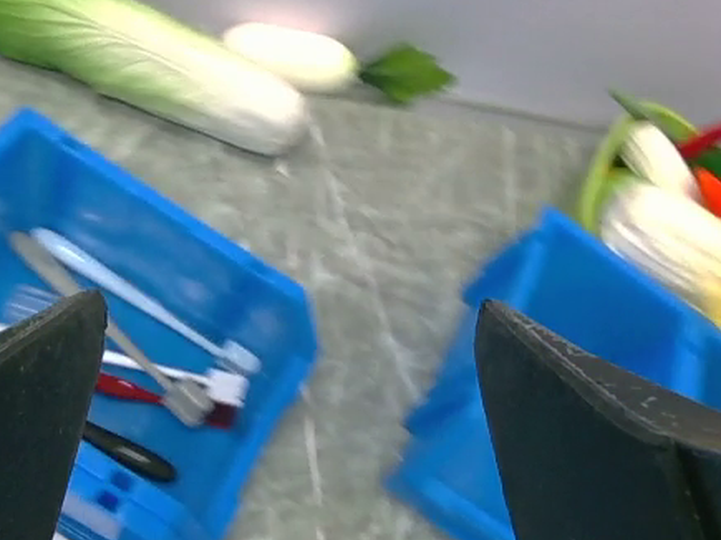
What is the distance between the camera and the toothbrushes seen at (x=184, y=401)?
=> approx. 421 mm
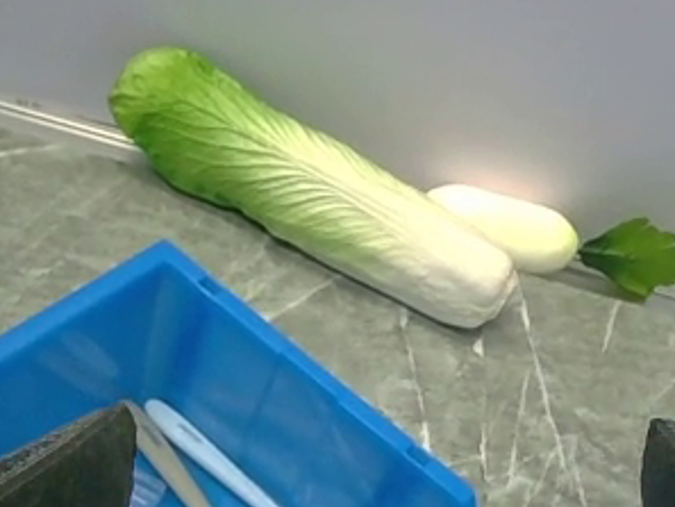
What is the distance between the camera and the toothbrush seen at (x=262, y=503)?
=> approx. 490 mm
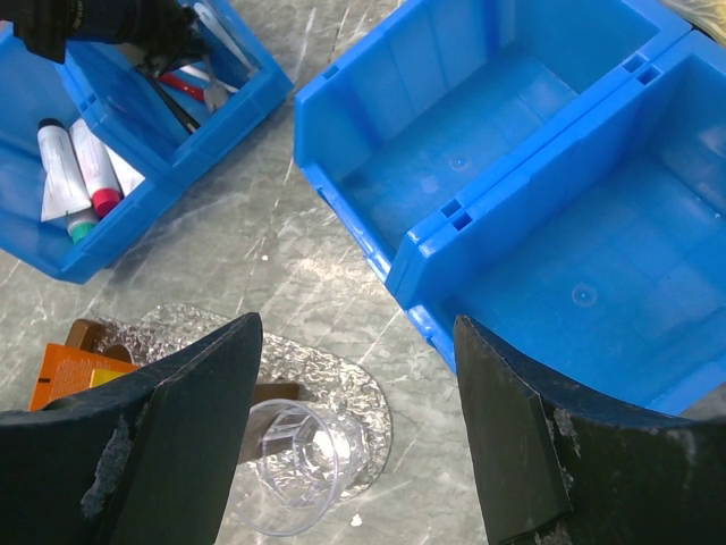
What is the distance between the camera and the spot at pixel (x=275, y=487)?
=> approx. 380 mm
